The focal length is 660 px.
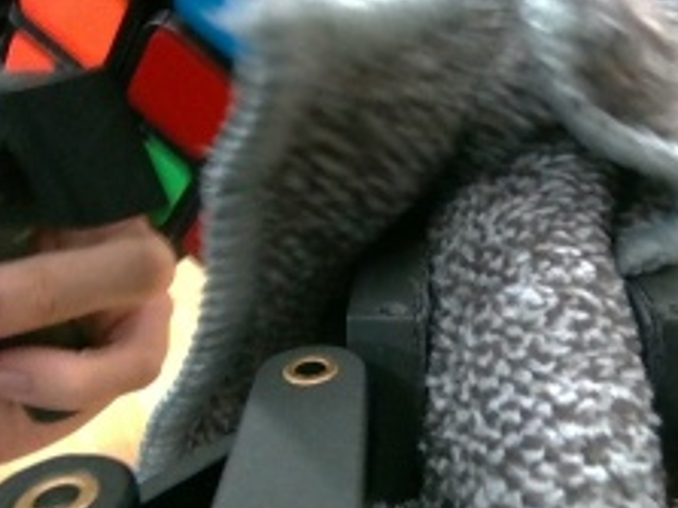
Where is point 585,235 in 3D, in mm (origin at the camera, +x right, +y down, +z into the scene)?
(30, -2, 76)

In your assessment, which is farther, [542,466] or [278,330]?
[278,330]

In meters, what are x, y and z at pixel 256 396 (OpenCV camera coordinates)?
(-0.008, 0.015, 0.070)

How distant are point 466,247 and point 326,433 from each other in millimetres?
30

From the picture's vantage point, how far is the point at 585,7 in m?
0.074

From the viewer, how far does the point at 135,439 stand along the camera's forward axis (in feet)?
1.115

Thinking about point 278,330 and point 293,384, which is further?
point 278,330

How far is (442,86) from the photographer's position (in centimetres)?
8.2

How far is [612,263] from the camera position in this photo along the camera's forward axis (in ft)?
0.249

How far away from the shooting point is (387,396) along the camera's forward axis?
76 millimetres

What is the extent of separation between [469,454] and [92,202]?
7.1 centimetres

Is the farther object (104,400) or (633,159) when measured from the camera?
(104,400)

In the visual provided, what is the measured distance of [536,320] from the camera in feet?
0.232

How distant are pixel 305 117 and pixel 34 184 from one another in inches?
2.06

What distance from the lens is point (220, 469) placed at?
0.244ft

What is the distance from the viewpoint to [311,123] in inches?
3.19

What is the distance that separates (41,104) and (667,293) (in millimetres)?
91

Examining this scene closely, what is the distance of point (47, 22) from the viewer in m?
0.170

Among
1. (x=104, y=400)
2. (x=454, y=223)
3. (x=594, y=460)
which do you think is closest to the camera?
(x=594, y=460)

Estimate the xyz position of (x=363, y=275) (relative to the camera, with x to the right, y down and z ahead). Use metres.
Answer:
(0.003, 0.003, 0.085)

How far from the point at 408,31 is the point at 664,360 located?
4.9 centimetres

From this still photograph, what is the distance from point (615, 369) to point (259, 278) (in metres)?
0.047

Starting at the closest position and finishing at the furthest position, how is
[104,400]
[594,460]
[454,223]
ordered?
[594,460] → [454,223] → [104,400]
